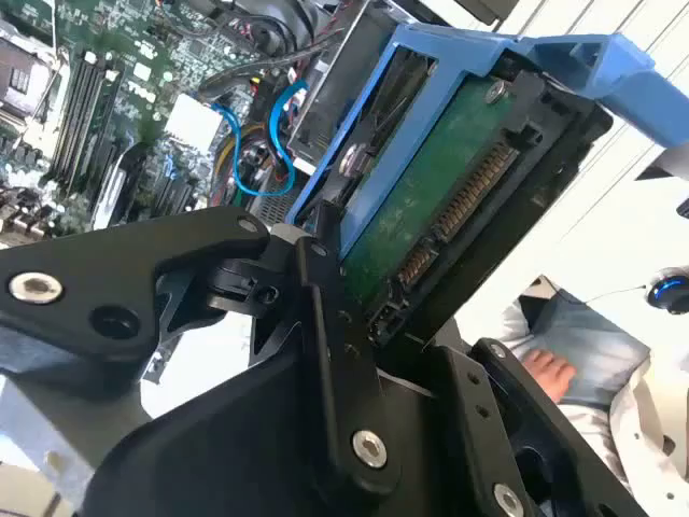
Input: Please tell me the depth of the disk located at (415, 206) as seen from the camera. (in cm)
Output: 11.3 centimetres or so.
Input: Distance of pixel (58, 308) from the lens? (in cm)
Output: Pixel (58, 308) sits about 6.3 centimetres away.
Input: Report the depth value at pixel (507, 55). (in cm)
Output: 9.9 centimetres from the camera.
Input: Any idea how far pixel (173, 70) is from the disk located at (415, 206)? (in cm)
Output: About 38.2 centimetres apart.
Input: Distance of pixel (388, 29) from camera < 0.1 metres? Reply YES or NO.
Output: NO
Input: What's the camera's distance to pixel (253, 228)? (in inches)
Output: Approximately 4.3 inches.
